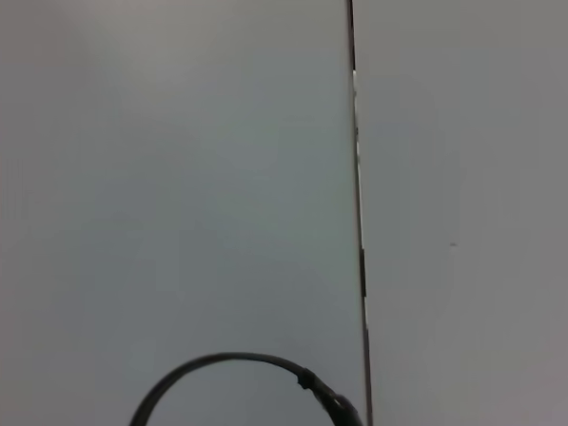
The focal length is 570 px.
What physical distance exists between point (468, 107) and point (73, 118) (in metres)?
0.379

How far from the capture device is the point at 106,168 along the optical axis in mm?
571

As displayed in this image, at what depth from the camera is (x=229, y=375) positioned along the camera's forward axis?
0.527 metres

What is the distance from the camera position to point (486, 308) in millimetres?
485

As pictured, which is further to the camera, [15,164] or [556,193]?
[15,164]

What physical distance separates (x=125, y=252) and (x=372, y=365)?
0.843 feet

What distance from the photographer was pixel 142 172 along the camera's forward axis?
0.563 meters

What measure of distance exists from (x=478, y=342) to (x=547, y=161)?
16.3cm

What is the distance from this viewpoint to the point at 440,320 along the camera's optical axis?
0.492 meters

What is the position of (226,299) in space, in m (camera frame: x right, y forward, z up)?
(-0.053, 0.534, -0.080)

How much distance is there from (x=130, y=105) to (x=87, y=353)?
24.6cm

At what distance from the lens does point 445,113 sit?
0.506 metres

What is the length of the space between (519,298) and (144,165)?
0.361 meters

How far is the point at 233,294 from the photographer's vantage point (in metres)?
0.533

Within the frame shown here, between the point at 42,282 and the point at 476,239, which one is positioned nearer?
the point at 476,239

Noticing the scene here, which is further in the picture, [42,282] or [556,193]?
[42,282]

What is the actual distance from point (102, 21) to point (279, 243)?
28.8 cm

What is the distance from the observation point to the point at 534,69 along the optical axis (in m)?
0.495

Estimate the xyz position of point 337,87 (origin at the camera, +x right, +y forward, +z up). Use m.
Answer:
(0.049, 0.528, 0.114)

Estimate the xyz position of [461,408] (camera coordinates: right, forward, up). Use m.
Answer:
(0.148, 0.482, -0.163)

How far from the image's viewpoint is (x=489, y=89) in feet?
1.643
